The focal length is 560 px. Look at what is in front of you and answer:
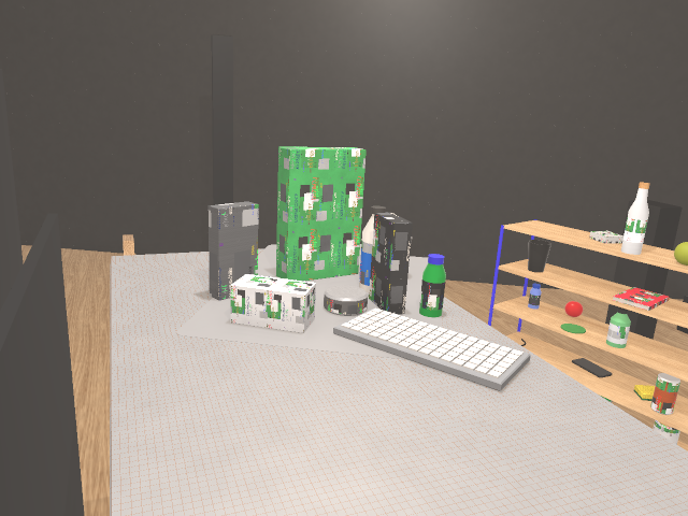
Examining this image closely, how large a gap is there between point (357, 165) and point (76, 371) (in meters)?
2.001

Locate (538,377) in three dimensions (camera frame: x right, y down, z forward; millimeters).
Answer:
(296, 183, 857)

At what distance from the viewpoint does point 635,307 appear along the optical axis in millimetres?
1834

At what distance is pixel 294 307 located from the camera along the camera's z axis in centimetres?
96.1

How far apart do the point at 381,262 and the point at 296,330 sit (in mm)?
225

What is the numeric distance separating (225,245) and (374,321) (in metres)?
0.325

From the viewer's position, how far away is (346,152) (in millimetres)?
1212

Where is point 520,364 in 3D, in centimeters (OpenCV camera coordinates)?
(27.4, 16.5, 86.8)

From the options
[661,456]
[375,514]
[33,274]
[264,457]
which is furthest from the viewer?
[33,274]

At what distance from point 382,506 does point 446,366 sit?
31.9cm

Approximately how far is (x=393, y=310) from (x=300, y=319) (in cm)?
20.2

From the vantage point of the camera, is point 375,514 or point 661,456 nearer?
point 375,514

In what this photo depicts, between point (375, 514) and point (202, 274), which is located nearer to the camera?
point (375, 514)

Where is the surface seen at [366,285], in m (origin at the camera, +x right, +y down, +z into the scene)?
(0.047, 0.058, 1.191)

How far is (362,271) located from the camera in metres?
1.191

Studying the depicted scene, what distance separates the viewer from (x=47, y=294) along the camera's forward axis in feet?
3.410

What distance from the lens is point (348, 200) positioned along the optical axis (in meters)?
1.248

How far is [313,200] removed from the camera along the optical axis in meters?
1.201

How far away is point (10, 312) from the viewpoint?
0.727m

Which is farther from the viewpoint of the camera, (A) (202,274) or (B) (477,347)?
(A) (202,274)

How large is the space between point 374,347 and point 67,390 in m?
0.775

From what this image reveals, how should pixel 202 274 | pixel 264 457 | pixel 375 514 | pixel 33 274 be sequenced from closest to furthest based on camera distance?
pixel 375 514
pixel 264 457
pixel 33 274
pixel 202 274

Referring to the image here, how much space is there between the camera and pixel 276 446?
0.655m
